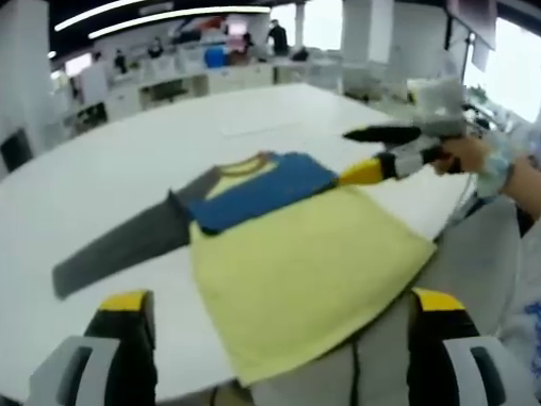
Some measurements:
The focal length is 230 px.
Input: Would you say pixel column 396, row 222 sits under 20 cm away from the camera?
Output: No.
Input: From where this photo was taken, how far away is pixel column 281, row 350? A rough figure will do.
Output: From the viewpoint of this photo, pixel column 281, row 350 is 22 cm away.
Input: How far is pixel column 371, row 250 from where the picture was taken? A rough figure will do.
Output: In camera coordinates, pixel column 371, row 250 has a depth of 34 cm.
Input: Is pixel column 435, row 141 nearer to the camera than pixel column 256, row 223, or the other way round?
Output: The nearer to the camera, of pixel column 256, row 223 and pixel column 435, row 141, is pixel column 435, row 141.
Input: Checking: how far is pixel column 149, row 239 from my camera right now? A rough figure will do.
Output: The z-distance from the camera to pixel column 149, row 239 is 36 cm.
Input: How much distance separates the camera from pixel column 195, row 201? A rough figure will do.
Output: Pixel column 195, row 201 is at a depth of 42 cm.
